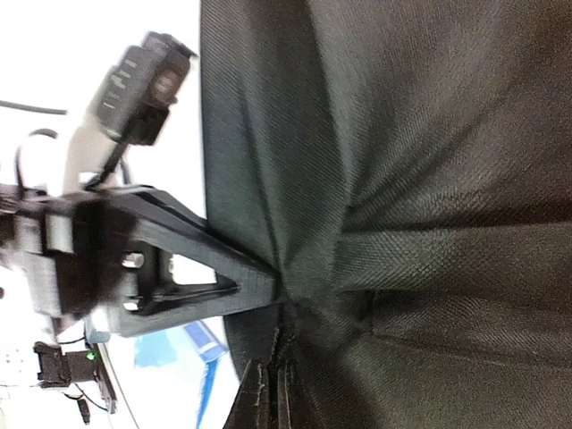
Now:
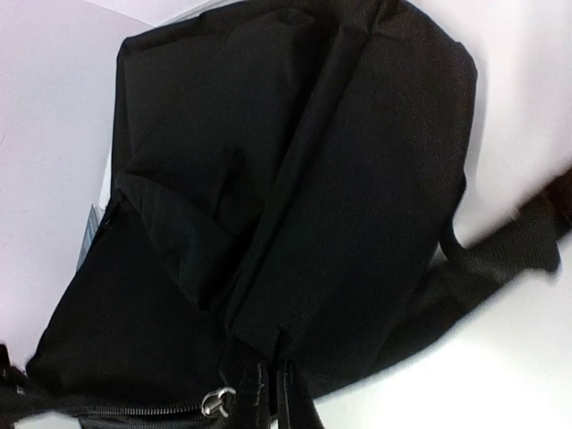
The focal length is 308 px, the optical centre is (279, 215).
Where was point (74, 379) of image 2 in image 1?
moved
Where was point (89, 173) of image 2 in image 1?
hidden
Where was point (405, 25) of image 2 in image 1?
out of view
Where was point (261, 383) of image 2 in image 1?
on the gripper
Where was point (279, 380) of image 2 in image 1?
on the gripper
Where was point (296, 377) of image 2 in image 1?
on the gripper
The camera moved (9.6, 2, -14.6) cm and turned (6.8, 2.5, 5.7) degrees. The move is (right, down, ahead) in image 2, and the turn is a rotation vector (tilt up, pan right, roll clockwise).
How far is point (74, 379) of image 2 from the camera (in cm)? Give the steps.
Match in image 1: it moved, so can't triangulate
Depth by eye ≈ 17.6 cm
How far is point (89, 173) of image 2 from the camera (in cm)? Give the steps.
Match in image 1: hidden, so can't triangulate
Depth by eye ≈ 61.5 cm
